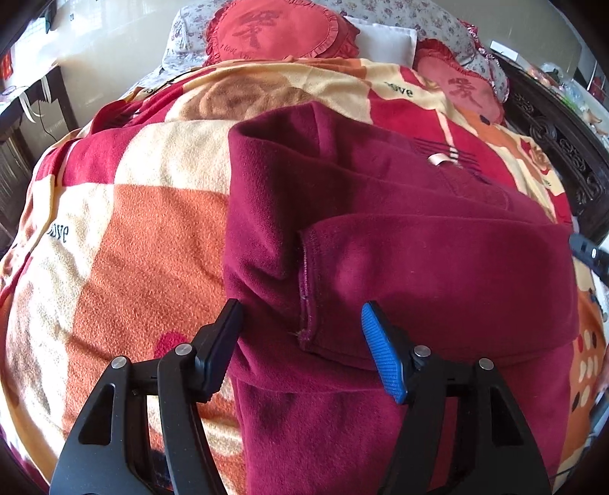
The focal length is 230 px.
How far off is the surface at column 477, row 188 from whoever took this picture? Roughly 0.155 metres
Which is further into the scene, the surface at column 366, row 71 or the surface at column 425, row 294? The surface at column 366, row 71
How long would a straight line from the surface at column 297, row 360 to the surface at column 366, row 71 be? Roughly 0.433 metres
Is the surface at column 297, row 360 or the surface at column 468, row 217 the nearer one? The surface at column 297, row 360
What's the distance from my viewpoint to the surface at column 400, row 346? Roughly 0.078 metres
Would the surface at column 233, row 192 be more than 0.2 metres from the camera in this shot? No
